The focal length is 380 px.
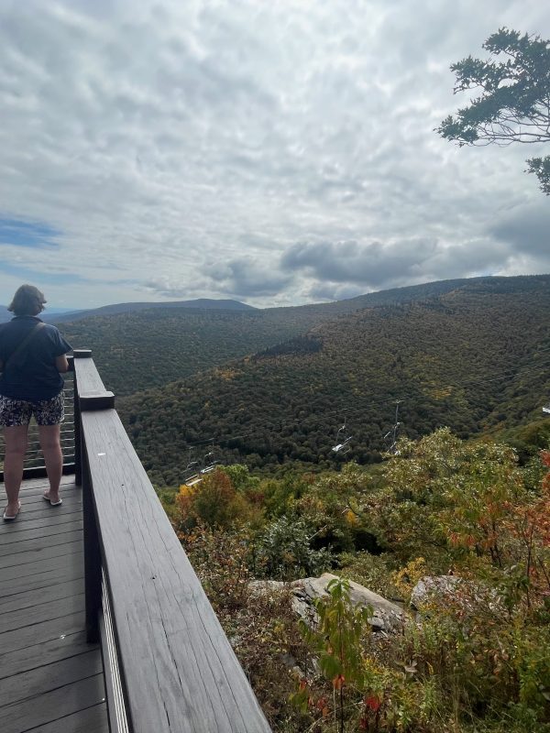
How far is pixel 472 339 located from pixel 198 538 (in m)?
55.3

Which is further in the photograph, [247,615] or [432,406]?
[432,406]

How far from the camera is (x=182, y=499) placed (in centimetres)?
1159

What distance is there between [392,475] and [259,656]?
767cm

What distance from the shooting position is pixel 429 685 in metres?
1.88

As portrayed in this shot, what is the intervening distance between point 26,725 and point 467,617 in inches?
90.9

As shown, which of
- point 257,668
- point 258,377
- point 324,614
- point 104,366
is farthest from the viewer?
point 104,366

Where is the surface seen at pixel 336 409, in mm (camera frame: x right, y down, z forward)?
(6947, 4785, 42156)

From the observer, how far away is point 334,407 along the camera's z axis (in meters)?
42.6

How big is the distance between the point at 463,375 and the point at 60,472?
4624cm

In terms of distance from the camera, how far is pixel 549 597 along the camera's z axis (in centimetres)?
208

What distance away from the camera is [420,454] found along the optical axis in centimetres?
1044

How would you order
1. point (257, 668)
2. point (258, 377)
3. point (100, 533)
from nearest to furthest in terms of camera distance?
1. point (100, 533)
2. point (257, 668)
3. point (258, 377)

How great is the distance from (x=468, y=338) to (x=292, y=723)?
58.1 m

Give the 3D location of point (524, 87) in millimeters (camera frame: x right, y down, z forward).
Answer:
(5085, -5683, 7645)

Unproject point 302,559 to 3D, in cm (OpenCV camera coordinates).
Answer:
(46, 317, 617)

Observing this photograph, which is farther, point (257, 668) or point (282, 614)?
point (282, 614)

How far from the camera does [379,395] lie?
42781 millimetres

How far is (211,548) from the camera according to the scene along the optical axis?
451 centimetres

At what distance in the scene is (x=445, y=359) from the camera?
1905 inches

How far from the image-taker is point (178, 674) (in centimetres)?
60

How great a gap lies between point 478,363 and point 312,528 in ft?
145

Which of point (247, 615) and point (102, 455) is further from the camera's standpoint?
point (247, 615)
